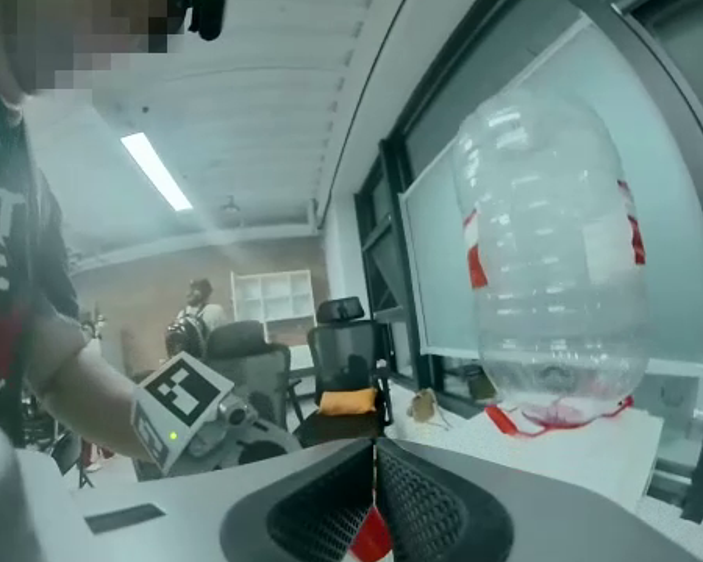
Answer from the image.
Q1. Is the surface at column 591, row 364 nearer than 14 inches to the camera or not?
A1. yes

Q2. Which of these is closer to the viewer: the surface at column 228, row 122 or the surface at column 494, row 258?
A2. the surface at column 494, row 258

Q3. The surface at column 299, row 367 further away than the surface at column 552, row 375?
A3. yes

